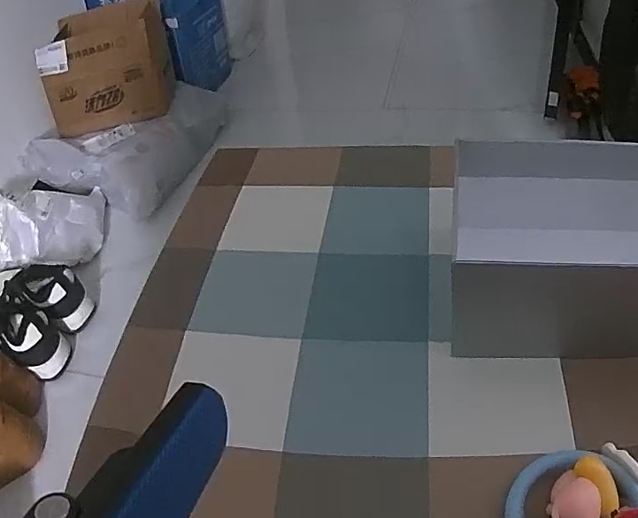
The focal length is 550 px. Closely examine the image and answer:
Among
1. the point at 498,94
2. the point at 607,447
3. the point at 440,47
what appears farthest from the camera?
the point at 440,47

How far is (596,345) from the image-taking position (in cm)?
22.7

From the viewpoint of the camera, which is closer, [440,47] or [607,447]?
[607,447]

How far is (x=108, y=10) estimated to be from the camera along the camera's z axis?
1043mm

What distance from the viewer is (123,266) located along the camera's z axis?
0.976m

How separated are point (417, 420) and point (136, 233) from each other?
910 millimetres

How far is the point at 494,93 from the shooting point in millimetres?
1260

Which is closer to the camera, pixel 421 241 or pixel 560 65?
pixel 421 241

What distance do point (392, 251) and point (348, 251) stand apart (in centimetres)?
2.5

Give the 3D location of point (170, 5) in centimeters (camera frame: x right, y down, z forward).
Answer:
(-37.6, -57.3, 114.9)

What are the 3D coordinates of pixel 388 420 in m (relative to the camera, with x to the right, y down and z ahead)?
(0.029, 0.071, 0.233)

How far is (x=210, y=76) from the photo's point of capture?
1.363 m

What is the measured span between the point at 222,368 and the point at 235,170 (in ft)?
0.552

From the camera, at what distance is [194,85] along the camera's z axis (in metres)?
1.298

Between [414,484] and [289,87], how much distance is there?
1.309 meters

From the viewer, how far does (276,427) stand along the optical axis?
23.8 cm

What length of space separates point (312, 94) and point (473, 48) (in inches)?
20.22

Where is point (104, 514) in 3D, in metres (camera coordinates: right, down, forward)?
(-0.035, 0.038, 0.073)

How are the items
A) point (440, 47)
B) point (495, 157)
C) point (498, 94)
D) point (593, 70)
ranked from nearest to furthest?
1. point (495, 157)
2. point (593, 70)
3. point (498, 94)
4. point (440, 47)

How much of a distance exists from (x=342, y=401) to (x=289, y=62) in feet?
4.642

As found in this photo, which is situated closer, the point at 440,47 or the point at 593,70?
the point at 593,70

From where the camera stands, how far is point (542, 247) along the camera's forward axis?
0.290m

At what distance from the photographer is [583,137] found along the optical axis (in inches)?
41.45
